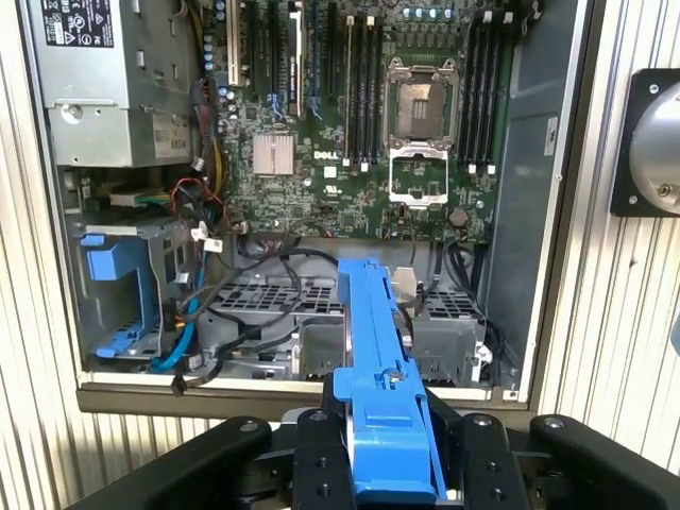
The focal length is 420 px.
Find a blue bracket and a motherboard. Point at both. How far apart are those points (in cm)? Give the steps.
Blue bracket: at (397, 466), depth ≈ 9.8 cm
Motherboard: at (362, 108), depth ≈ 45.3 cm
Difference across the image ≈ 21.3 cm
Depth difference = 45.3 − 9.8 = 35.5 cm
Total distance = √(difference across the image² + depth difference²) = √(21.3² + 35.5²) = 41.4 cm
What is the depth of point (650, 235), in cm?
50.5
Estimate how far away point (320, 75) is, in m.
0.45
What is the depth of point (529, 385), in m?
0.36
